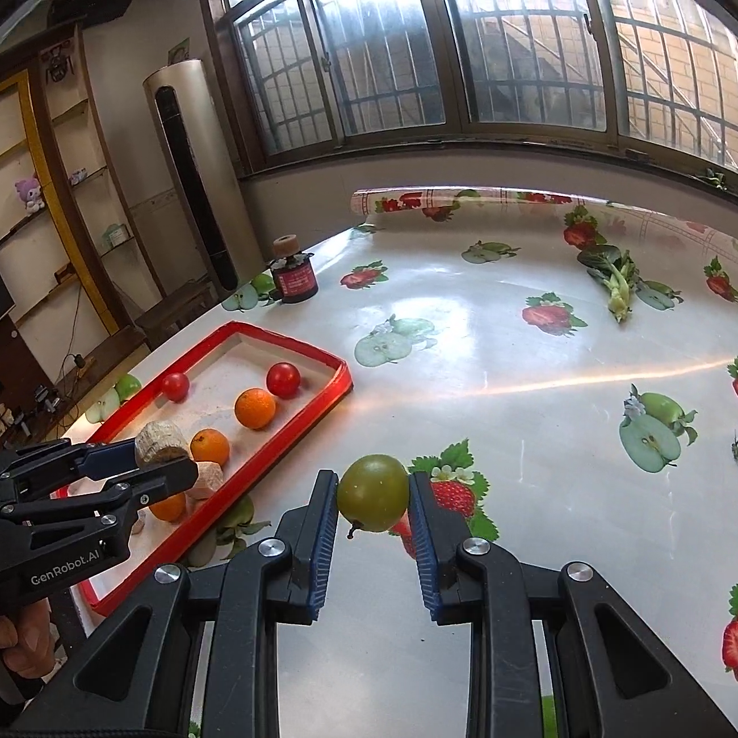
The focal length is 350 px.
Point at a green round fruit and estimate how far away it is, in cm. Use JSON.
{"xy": [372, 493], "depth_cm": 11.4}
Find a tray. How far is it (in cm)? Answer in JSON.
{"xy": [305, 423], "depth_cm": 27.6}
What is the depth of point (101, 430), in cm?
30.7
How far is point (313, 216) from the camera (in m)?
1.753
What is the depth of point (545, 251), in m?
0.470
